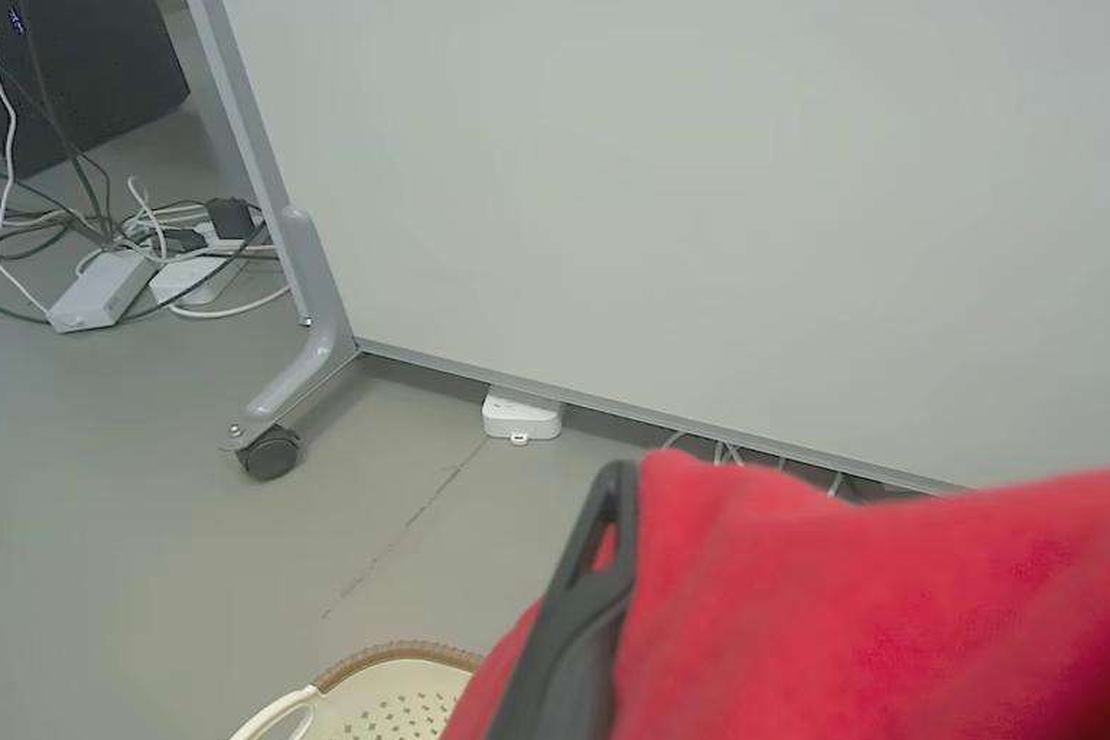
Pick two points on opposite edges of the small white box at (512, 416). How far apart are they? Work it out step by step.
Actual size ≈ 9.4 cm
Endpoints: (483, 409), (560, 429)
Apparent size = √((560 - 483)² + (429 - 409)²) = 80 px
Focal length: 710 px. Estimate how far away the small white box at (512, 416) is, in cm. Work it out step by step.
Depth = focal length · actual size / apparent size = 710 · 9.4 / 80 = 83.4 cm
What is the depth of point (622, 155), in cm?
58.0
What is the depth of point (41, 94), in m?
1.34
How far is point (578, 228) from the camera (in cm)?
64.0
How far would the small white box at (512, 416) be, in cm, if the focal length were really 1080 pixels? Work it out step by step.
Depth = focal length · actual size / apparent size = 1080 · 9.4 / 80 = 126.9 cm
